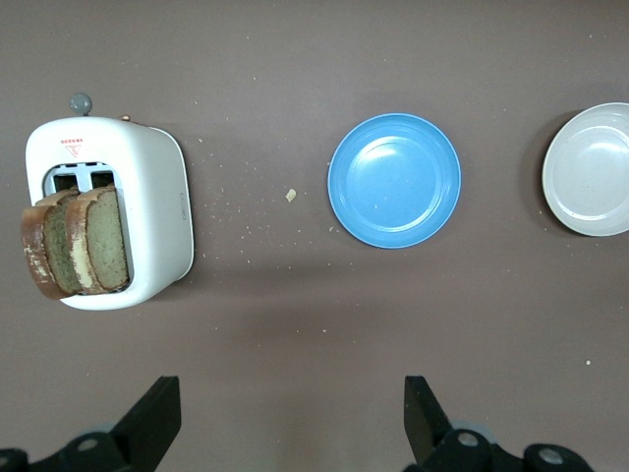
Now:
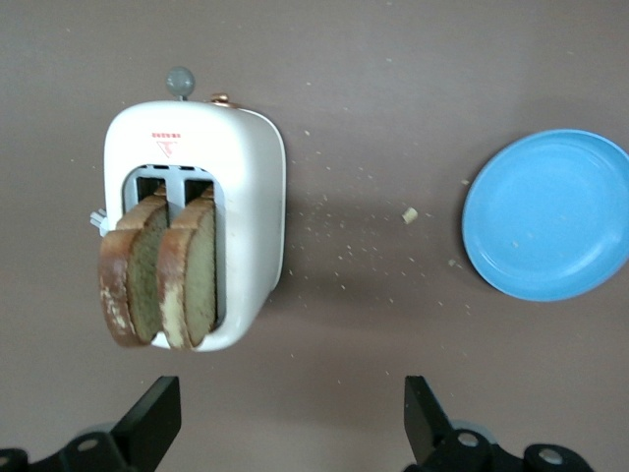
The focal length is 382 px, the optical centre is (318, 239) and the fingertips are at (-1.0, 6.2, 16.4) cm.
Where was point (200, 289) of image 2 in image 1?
[107, 249]
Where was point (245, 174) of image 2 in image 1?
[135, 162]
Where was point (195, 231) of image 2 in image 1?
[95, 202]
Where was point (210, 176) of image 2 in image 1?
[109, 167]
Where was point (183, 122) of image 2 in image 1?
[83, 130]
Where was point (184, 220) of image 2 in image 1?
[87, 196]
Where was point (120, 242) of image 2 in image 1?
[36, 212]
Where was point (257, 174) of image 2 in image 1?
[147, 164]
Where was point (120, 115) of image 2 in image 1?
[35, 131]
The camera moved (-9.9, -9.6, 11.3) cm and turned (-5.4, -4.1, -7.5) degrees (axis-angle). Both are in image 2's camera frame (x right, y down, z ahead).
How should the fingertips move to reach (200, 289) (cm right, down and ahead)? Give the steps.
Match in image 1: (107, 249)
Lens distortion: small
With the camera's turn undone = (107, 249) rotated by (5.4, 4.1, 7.5) degrees = (143, 188)
Disparity in y = 188 - 289 = -101 px
Pixels from centre = 188 - 239 = -51 px
Depth = (focal length · move down - pixels from centre · move ahead) / disparity = (382 · (-9.6) - (-51) · 11.3) / (-101) = (-3667.2 - (-576.3)) / (-101) = -3090.9 / (-101) = 30.6 cm
Right of the camera = (x - centre x) · depth / focal length = (200 - 318) · 30.6 / 382 = -9.5 cm
Down from the camera = (y - centre y) · depth / focal length = (289 - 239) · 30.6 / 382 = 4.0 cm
From the fingertips = (right, down, depth) - fingertips = (-9.5, 4.0, 30.6) - (-1.0, 6.2, 16.4) = (-8.5, -2.2, 14.2) cm
Would the fingertips close on that exact spot? no
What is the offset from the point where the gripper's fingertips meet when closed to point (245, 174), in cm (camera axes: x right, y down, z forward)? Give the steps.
Match in image 1: (135, 162)
Lens distortion: small
With the camera's turn undone = (135, 162) rotated by (5.4, 4.1, 7.5) degrees = (177, 105)
Disparity in y = 105 - 174 = -69 px
Pixels from centre = 105 - 239 = -134 px
Depth = (focal length · move down - pixels from centre · move ahead) / disparity = (382 · (-9.6) - (-134) · 11.3) / (-69) = (-3667.2 - (-1514.2)) / (-69) = -2153 / (-69) = 31.2 cm
Right of the camera = (x - centre x) · depth / focal length = (245 - 318) · 31.2 / 382 = -6.0 cm
Down from the camera = (y - centre y) · depth / focal length = (174 - 239) · 31.2 / 382 = -5.3 cm
From the fingertips = (right, down, depth) - fingertips = (-6.0, -5.3, 31.2) - (-1.0, 6.2, 16.4) = (-5.0, -11.5, 14.8) cm
Would the fingertips close on that exact spot? no
